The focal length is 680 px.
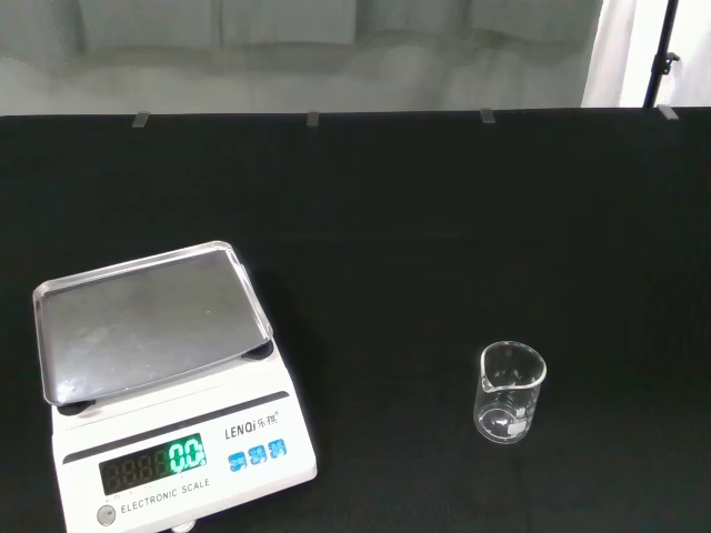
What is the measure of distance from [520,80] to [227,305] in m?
0.791

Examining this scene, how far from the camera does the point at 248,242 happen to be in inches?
31.37

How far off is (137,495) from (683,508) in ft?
1.395

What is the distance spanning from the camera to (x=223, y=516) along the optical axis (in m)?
0.534

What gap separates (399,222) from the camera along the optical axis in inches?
32.65

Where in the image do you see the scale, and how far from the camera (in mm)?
(161, 378), 550 mm

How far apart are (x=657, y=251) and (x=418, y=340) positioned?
12.57 inches

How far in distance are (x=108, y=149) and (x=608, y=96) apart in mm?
859

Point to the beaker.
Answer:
(510, 392)

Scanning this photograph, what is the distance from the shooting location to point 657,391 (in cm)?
63.3

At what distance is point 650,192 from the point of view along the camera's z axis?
2.894 ft

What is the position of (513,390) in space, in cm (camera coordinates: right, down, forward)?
(12.2, 9.7, 53.7)

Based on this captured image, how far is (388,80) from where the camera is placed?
1.175 meters

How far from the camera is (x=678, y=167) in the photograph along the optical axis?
929 mm

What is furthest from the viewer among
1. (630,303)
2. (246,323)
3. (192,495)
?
(630,303)

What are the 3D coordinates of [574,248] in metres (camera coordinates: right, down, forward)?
(0.252, -0.023, 0.795)

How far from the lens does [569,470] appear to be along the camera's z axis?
56.9 cm

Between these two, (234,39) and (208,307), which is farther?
(234,39)

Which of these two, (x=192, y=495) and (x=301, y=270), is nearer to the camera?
(x=192, y=495)
